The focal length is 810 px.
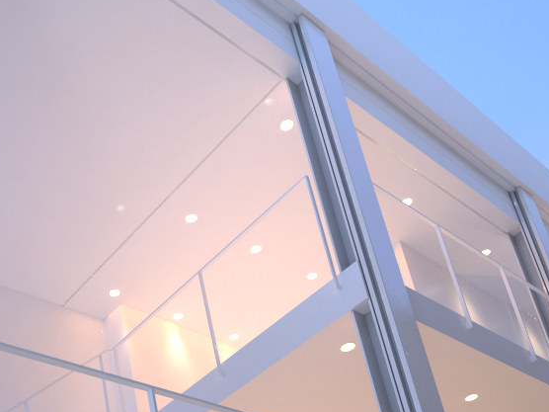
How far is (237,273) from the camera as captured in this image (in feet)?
15.5

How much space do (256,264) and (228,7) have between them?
1.52 meters

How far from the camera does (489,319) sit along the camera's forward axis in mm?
5194

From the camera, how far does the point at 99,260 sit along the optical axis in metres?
4.38

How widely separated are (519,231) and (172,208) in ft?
6.75

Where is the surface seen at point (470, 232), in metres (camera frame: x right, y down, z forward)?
(1.10, 0.16, 4.92)

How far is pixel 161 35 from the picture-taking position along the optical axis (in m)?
3.54

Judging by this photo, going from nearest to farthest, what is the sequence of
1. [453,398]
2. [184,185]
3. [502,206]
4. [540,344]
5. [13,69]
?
[13,69], [453,398], [184,185], [502,206], [540,344]

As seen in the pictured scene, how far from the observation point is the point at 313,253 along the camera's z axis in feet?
15.5

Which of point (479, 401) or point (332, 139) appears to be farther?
point (479, 401)

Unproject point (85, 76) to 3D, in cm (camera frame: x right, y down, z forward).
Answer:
(-76, -49, 358)

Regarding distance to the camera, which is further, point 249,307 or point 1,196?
point 249,307

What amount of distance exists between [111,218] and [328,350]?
4.81ft

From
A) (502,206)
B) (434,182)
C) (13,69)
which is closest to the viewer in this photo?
(13,69)

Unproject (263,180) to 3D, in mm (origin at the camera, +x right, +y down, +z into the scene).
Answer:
(-57, -110, 4236)

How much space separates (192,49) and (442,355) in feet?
5.17

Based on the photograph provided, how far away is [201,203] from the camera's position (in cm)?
425

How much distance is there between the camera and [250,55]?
3.72 m

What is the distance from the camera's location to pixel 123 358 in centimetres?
448

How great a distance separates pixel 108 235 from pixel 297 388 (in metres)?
1.39

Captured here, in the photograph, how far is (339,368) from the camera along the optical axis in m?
3.37

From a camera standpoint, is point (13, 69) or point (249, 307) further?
point (249, 307)

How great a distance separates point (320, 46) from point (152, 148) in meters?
0.82
